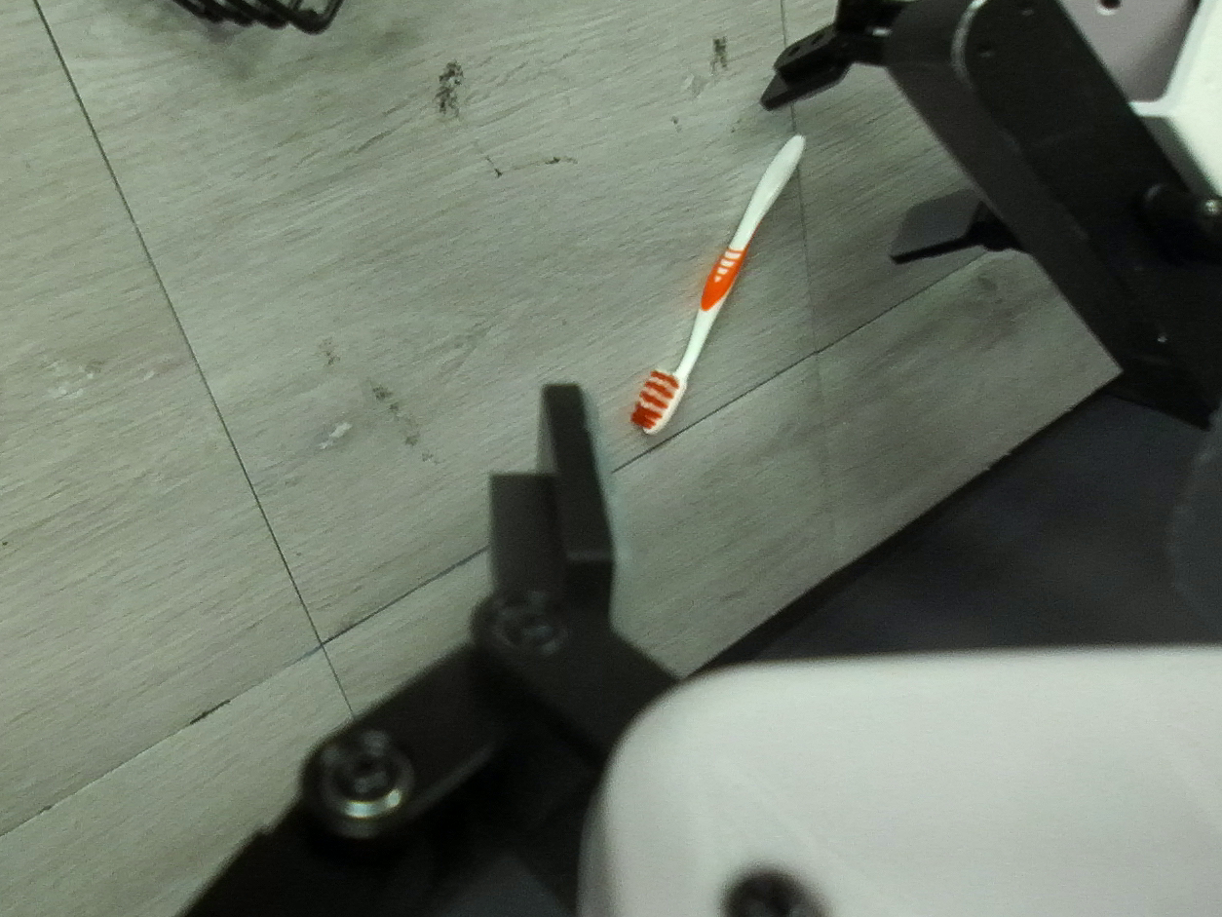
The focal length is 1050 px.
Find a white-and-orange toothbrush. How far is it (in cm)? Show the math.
Position in the image: (663, 392)
Endpoints: (642, 429), (799, 137)
Apparent size = sqrt((799 - 642)^2 + (429 - 137)^2) = 332 px
Physical size: about 15.9 cm
Depth = focal length * physical size / apparent size = 1050 * 15.9 / 332 = 50.3 cm
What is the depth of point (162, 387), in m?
0.392
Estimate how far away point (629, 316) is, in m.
0.495
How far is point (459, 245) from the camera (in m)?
0.435
